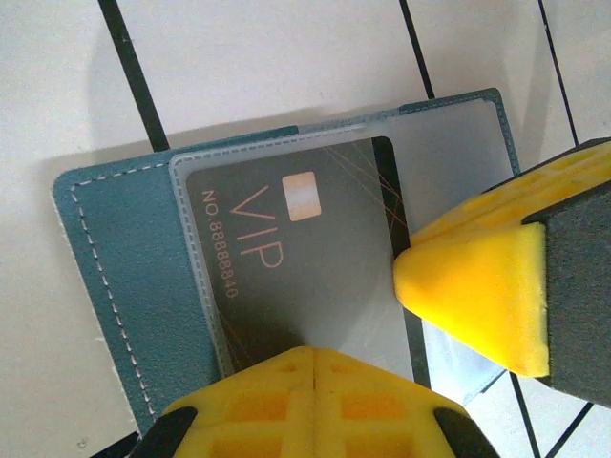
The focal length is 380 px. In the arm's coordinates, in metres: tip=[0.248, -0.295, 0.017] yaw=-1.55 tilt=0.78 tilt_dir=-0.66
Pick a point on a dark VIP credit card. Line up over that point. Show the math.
Dark VIP credit card: pixel (305, 258)
Spot straight below the gripper: (290, 361)
Error right in the image ≈ -0.002 m
Error up in the image ≈ 0.027 m
Image right, in the arm's axes = (cos(yaw), sin(yaw)) = (cos(-1.55), sin(-1.55)) = (0.021, -1.000)
Image up, in the arm's axes = (-sin(yaw), cos(yaw)) = (1.000, 0.021)
Move = error right · image right + error up · image up = -0.002 · (0.021, -1.000) + 0.027 · (1.000, 0.021) = (0.027, 0.003) m
New position = tip + move = (0.248, -0.295) + (0.027, 0.003) = (0.275, -0.292) m
Length of the move = √(0.027² + 0.003²) = 0.027 m
Lined up before moving (within 0.02 m)? 0.027 ≥ 0.02, so no
